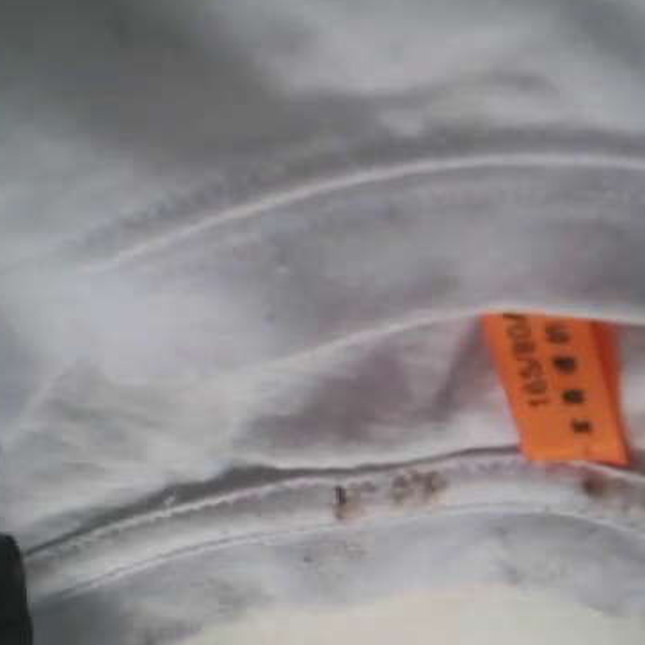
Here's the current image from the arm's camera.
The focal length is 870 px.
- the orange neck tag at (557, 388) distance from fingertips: 37 mm
